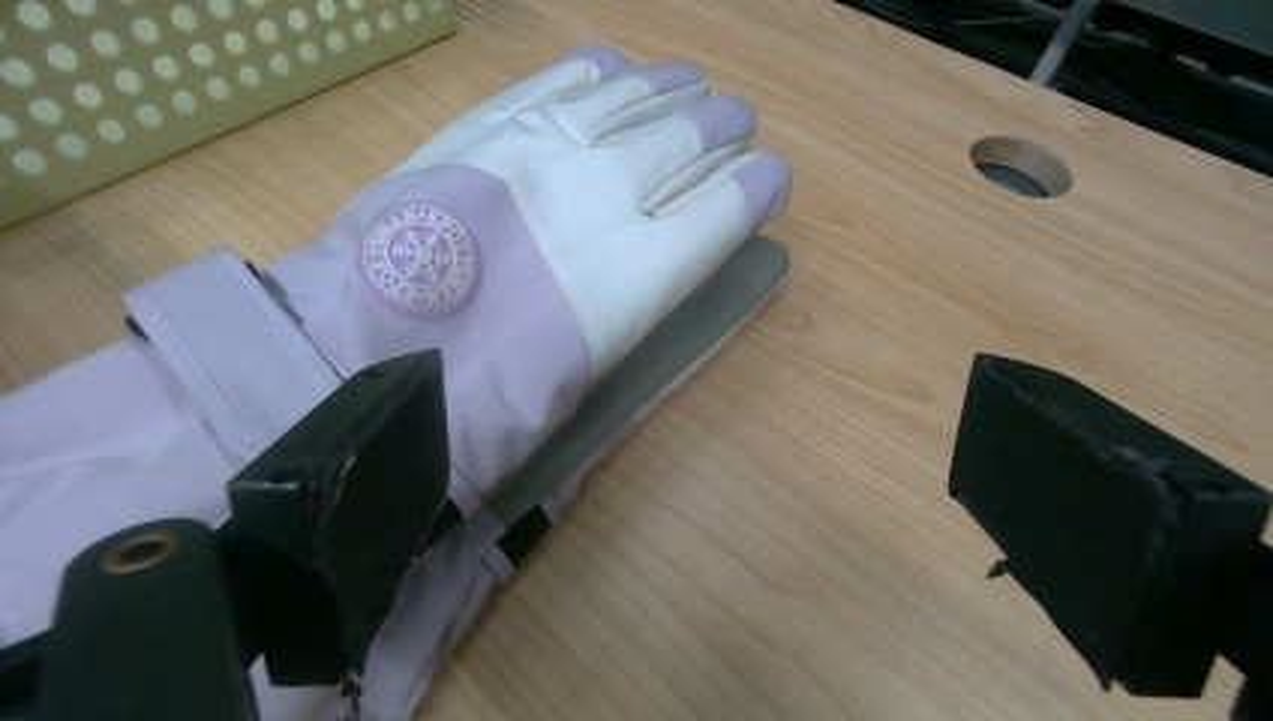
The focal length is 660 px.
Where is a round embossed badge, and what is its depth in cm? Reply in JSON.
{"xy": [418, 259], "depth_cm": 16.1}
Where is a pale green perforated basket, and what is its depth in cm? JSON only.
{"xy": [133, 76], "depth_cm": 25.8}
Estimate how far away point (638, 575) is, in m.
0.19
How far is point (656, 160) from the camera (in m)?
0.19
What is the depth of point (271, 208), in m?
0.28
